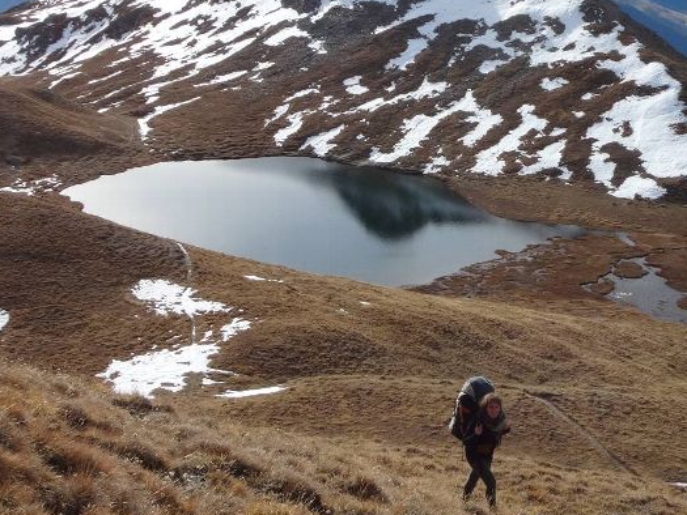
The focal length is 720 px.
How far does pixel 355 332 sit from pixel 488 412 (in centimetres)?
2304

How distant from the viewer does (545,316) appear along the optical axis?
5106 cm

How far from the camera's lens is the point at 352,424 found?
90.0 feet

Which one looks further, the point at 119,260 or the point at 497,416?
the point at 119,260

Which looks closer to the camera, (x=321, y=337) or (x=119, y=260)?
(x=321, y=337)

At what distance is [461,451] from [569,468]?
12.0 feet

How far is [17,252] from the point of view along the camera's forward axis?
47.8 m

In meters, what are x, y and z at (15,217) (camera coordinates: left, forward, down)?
(20.94, 51.14, -2.73)

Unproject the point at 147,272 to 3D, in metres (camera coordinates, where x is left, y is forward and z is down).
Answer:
(11.72, 47.16, 0.85)

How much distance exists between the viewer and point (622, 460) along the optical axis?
25770 millimetres

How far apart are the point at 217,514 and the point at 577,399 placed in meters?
23.0

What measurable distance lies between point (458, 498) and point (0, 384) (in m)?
9.97

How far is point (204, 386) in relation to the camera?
32.5 m

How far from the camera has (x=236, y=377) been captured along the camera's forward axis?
3390 cm

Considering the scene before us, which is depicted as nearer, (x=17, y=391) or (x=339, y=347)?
(x=17, y=391)

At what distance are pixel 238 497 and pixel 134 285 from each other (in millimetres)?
34546

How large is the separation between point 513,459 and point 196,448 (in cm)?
1277

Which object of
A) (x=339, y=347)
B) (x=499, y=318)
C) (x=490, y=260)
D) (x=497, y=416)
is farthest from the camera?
(x=490, y=260)

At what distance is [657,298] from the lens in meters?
65.8

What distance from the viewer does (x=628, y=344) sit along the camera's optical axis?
46.8 m

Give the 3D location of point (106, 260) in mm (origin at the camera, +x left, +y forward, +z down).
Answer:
(14379, 48163, 110)

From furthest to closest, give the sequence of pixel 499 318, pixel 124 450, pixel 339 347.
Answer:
1. pixel 499 318
2. pixel 339 347
3. pixel 124 450

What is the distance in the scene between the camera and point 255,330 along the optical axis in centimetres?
3858
